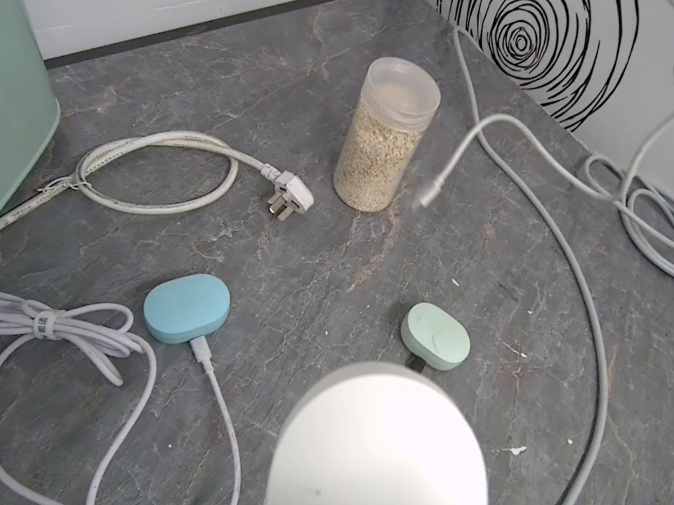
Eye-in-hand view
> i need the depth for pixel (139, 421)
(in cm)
32.5 cm
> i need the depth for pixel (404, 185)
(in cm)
50.3 cm
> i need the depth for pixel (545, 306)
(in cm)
46.6 cm
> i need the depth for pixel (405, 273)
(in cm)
44.4 cm
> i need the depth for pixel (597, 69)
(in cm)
63.5 cm
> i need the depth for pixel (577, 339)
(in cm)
45.4 cm
